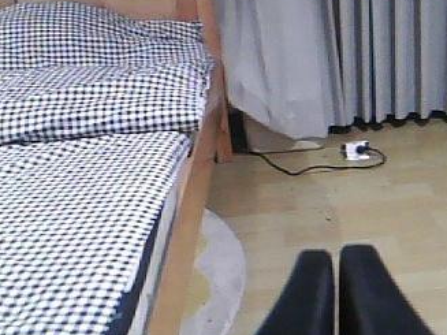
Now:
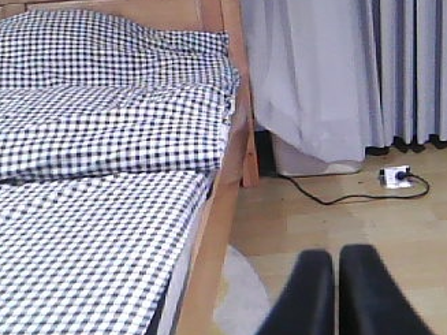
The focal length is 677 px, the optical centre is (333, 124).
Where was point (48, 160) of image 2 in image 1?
[52, 123]
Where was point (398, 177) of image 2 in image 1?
[358, 150]
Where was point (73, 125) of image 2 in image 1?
[71, 94]
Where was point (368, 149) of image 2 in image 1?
[331, 128]
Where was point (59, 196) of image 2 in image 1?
[64, 151]
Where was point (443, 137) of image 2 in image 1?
[399, 116]
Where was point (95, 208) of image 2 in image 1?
[94, 160]
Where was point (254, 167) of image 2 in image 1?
[228, 145]
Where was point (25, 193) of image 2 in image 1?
[33, 150]
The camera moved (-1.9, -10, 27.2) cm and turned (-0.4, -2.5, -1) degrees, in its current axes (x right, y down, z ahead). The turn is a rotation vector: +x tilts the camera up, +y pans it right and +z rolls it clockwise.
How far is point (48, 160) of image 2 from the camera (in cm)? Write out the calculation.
Same point in image 1: (52, 123)
Lens distortion: small
With the camera's turn undone = (52, 123) rotated by (0.4, 2.5, 1) degrees = (86, 114)
Shift in y = 114 - 160 = -46 px
Pixels from centre = 114 - 124 = -10 px
Depth = (focal length · move down - pixels from centre · move ahead) / shift = (677 · (-10) - (-10) · 27.2) / (-46) = (-6770 - (-272)) / (-46) = -6498 / (-46) = 141.3 cm
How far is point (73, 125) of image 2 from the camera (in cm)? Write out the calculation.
Same point in image 1: (71, 94)
Lens distortion: small
With the camera's turn undone = (71, 94) rotated by (0.4, 2.5, 1) degrees = (105, 86)
Shift in y = 86 - 125 = -39 px
Pixels from centre = 86 - 124 = -38 px
Depth = (focal length · move down - pixels from centre · move ahead) / shift = (677 · (-10) - (-38) · 27.2) / (-39) = (-6770 - (-1033.6)) / (-39) = -5736.4 / (-39) = 147.1 cm
